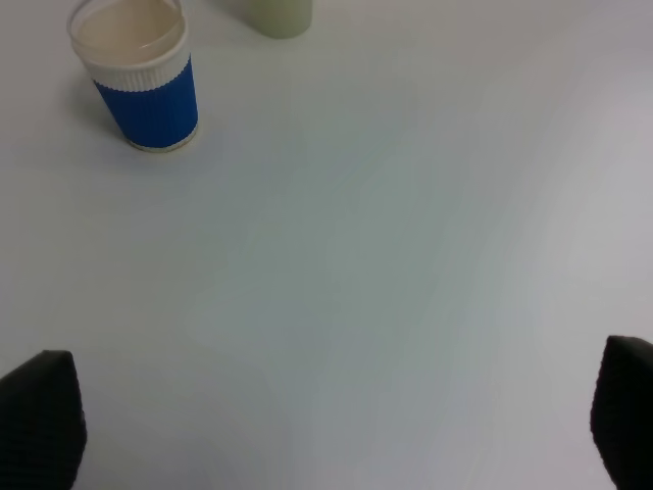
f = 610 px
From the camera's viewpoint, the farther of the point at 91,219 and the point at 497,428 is the point at 91,219.
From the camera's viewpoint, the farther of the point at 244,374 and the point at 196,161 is the point at 196,161.
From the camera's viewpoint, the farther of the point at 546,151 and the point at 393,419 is the point at 546,151.
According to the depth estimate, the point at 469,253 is 40.5 centimeters from the camera.
